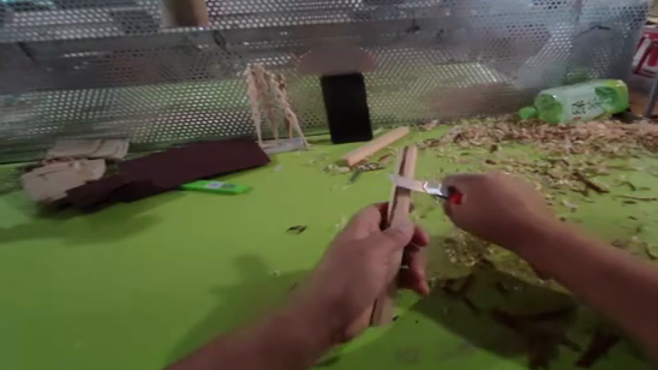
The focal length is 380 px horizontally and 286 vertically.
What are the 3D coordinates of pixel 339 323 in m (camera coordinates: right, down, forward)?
(0.010, 0.122, 0.289)

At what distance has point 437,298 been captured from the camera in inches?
14.85

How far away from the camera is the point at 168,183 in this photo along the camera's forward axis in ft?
2.152

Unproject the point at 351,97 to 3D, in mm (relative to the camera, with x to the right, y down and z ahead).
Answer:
(42, -215, 688)

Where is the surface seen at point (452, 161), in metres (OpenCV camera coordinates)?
(0.206, -0.052, 0.614)

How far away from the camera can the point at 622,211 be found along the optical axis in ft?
1.433

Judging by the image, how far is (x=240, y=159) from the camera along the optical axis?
70.2 cm

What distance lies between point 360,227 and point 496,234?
0.122m

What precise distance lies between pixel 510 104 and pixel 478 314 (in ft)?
2.096

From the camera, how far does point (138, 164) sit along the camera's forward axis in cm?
73.0

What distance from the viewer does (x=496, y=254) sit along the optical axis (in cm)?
41.1

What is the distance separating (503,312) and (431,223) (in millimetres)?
156

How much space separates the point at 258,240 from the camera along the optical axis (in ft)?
1.638

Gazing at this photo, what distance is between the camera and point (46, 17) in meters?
2.555

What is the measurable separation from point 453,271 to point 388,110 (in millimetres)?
551

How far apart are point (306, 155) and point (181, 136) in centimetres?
30.0

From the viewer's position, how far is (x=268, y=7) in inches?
203.01
